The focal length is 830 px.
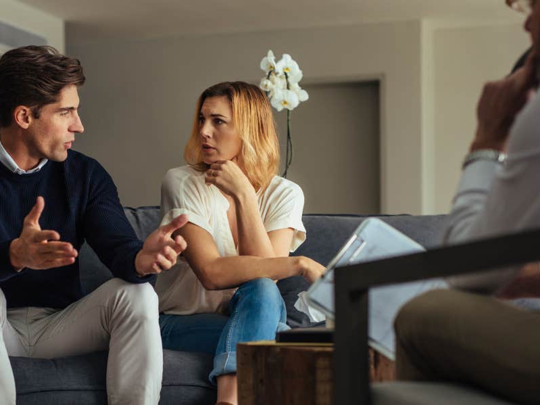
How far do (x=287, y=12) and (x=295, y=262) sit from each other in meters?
4.89

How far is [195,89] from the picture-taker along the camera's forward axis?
7.65 m

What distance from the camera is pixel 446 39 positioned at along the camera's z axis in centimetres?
744

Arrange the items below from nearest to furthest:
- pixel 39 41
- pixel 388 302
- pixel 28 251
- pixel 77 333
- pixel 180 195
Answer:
pixel 388 302 → pixel 28 251 → pixel 77 333 → pixel 180 195 → pixel 39 41

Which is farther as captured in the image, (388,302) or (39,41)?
(39,41)

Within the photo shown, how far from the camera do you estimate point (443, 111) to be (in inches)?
291

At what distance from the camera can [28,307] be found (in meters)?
2.19

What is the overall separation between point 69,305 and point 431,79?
5704 mm

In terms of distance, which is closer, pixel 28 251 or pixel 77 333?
pixel 28 251

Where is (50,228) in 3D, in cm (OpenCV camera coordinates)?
(-61, 7, 230)

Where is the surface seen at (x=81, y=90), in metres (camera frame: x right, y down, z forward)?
(-1.83, -1.09, 8.01)

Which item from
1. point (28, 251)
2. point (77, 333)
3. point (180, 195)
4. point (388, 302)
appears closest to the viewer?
point (388, 302)

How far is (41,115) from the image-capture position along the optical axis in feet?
7.47

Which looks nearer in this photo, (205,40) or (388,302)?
(388,302)

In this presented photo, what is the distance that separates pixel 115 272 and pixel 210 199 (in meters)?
0.54

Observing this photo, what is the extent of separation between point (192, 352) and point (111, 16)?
5286mm

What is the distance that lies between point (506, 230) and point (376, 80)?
6496mm

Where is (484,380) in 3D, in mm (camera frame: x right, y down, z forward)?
(266, 220, 1042)

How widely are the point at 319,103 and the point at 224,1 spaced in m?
1.46

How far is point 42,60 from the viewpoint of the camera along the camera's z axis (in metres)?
2.28

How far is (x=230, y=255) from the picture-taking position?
8.40 ft

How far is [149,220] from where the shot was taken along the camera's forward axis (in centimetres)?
287

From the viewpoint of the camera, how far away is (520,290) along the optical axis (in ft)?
4.79
